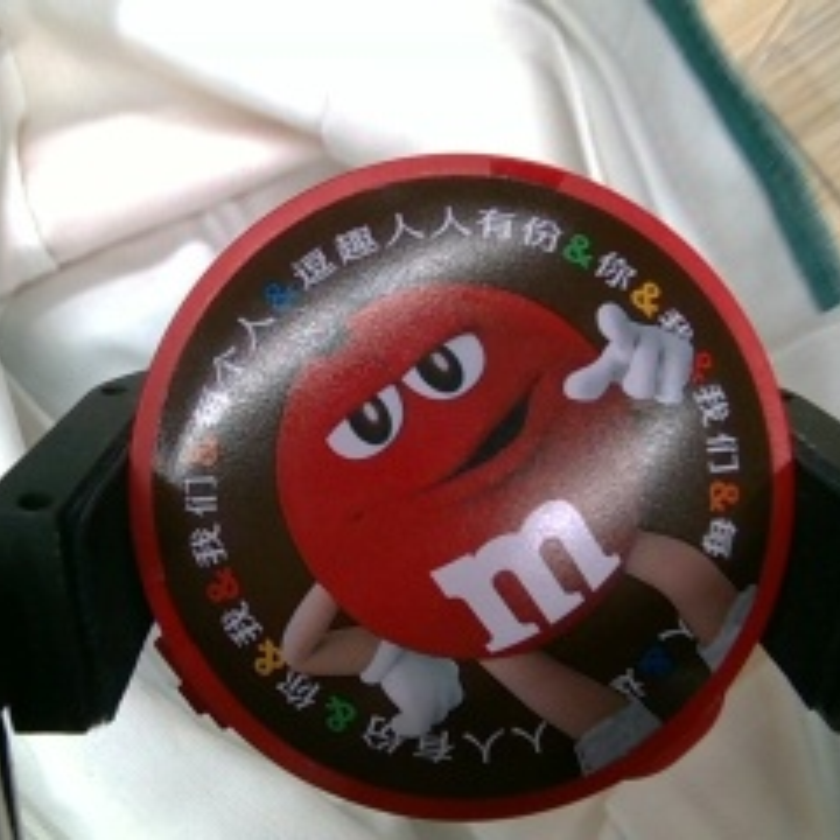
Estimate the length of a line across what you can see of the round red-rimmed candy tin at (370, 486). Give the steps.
True size ≈ 6.6 cm
Endpoints: (134, 486), (789, 486)
Size in pixels = 789 - 134 = 655 px
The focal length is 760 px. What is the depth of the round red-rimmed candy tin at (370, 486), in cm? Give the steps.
Depth = focal length · true size / size in pixels = 760 · 6.6 / 655 = 7.7 cm
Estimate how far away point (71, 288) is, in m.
0.236
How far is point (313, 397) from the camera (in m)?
0.075
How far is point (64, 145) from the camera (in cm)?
22.1
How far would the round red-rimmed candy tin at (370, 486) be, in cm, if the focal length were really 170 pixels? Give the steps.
Depth = focal length · true size / size in pixels = 170 · 6.6 / 655 = 1.7 cm
